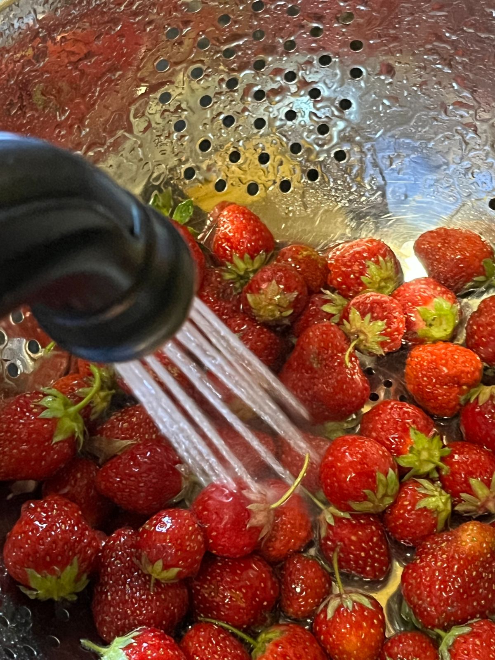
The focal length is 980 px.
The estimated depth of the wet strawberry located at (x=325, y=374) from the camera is 35cm.
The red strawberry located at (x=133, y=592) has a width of 3cm.
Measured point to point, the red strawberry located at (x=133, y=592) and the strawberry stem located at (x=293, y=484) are 6cm apart.
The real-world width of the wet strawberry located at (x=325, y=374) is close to 3cm.
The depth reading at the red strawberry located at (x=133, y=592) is 31cm.
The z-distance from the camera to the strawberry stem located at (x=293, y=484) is 33cm.
